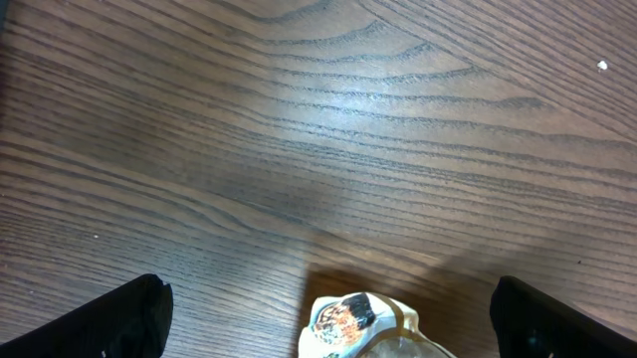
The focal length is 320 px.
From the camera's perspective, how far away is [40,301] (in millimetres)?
180

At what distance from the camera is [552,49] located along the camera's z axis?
0.645ft

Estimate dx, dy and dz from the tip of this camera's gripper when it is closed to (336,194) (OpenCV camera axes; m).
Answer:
(0.011, -0.025, 0.099)

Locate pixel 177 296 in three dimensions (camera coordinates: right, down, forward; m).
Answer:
(-0.085, 0.070, 0.193)

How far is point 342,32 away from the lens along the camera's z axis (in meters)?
0.174

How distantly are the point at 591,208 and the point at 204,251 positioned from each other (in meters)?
0.265

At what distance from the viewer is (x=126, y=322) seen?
77mm

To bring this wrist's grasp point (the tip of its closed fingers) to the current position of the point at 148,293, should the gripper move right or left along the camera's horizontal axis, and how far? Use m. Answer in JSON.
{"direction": "left", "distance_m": 0.044}

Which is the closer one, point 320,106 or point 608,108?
point 320,106

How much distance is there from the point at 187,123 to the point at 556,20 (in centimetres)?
22.4

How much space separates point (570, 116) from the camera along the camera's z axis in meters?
0.209

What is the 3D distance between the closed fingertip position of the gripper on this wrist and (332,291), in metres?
0.121

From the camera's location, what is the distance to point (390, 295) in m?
0.217

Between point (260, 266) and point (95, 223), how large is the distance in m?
0.094

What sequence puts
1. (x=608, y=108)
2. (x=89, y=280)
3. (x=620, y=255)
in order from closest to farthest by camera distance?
(x=89, y=280), (x=608, y=108), (x=620, y=255)

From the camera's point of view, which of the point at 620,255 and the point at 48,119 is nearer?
the point at 48,119

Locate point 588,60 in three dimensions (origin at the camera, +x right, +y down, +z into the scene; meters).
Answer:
(0.170, -0.076, 0.202)

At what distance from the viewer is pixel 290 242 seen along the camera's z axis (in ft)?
0.645

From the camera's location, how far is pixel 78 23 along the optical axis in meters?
0.153

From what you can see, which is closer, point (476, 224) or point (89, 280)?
point (89, 280)

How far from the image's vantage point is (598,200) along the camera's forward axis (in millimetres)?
228

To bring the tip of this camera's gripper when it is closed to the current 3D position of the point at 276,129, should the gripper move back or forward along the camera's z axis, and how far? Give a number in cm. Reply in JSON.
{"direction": "forward", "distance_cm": 8.5}

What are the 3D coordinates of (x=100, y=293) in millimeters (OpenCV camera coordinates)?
(-127, 66, 185)

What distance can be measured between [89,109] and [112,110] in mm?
11

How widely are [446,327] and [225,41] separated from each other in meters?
0.235

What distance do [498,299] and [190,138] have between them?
156 millimetres

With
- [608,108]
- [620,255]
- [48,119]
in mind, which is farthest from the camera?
[620,255]
